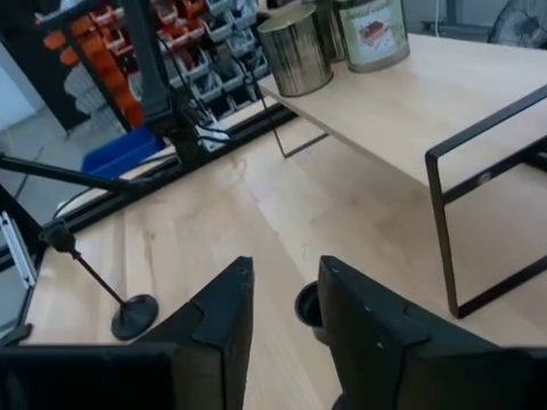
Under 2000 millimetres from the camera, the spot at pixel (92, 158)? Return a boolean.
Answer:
False
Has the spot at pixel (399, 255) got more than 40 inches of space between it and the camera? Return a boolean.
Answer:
False
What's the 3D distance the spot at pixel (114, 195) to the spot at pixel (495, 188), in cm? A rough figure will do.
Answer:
67 centimetres.
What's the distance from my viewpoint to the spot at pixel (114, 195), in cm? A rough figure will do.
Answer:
76 centimetres.
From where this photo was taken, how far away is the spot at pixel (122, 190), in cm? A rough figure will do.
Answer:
73 centimetres.
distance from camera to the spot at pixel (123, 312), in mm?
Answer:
484 millimetres.
